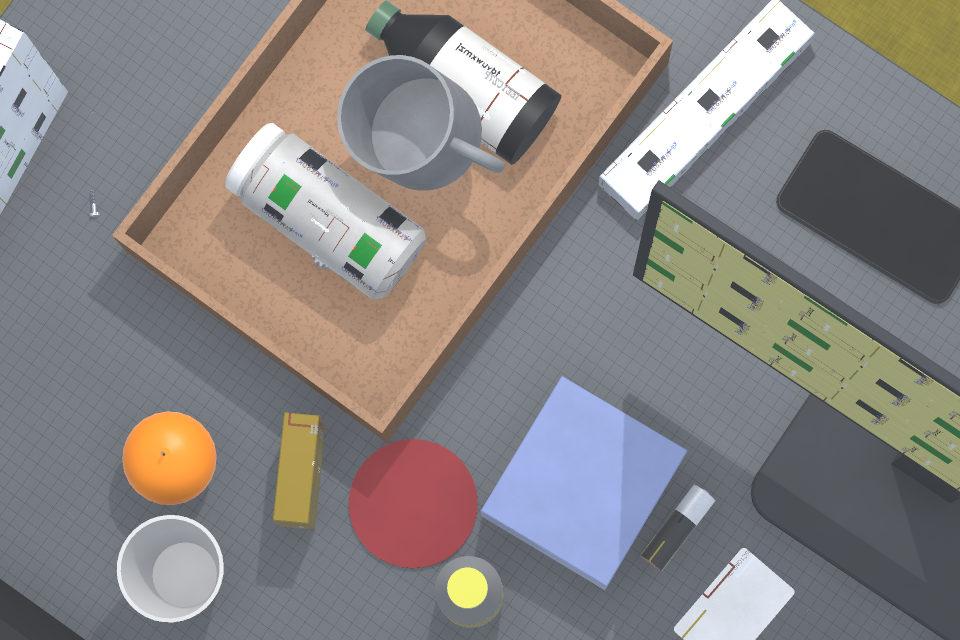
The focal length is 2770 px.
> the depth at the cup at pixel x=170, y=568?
217 centimeters
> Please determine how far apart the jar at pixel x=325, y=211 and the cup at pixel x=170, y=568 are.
31 centimeters
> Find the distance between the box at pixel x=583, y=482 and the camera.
212 centimeters
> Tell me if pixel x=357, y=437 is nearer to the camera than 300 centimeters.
yes
